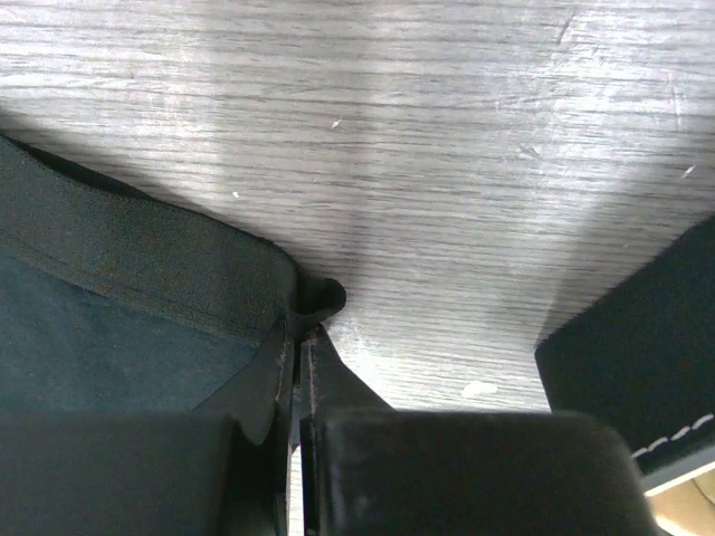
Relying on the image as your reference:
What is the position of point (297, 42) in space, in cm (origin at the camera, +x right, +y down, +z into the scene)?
(-1.3, -4.9, 10.5)

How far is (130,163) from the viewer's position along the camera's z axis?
4.84 inches

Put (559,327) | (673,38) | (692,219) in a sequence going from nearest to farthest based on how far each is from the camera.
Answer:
1. (673,38)
2. (692,219)
3. (559,327)

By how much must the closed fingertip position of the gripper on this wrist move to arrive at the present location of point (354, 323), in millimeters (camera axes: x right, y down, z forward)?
(18, -3, 0)

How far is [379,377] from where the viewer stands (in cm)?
16.0

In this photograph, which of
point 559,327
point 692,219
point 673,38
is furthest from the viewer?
point 559,327

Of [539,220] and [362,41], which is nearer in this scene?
[362,41]

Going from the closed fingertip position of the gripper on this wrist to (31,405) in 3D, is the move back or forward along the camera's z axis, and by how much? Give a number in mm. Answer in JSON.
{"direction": "forward", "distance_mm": 32}

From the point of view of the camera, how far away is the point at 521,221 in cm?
12.6

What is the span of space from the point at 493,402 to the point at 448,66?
10.6 centimetres

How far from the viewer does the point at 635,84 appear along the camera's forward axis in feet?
0.350

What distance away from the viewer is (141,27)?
10.5 cm

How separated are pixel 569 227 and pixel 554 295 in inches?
0.83

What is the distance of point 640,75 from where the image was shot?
106 mm

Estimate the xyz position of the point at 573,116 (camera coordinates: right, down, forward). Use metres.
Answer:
(0.047, -0.033, 0.111)

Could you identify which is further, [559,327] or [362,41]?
[559,327]

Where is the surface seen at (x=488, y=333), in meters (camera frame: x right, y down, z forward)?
(0.038, 0.019, 0.146)

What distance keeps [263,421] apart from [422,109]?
77mm

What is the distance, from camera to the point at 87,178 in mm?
126

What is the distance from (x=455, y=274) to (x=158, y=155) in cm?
8.5

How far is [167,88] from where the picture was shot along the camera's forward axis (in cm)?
11.2

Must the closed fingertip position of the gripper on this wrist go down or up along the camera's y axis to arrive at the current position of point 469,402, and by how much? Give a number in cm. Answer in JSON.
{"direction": "down", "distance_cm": 2.5}

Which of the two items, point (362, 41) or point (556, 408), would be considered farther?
point (556, 408)

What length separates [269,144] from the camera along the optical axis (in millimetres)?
118

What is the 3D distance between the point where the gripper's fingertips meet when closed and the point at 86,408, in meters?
0.099
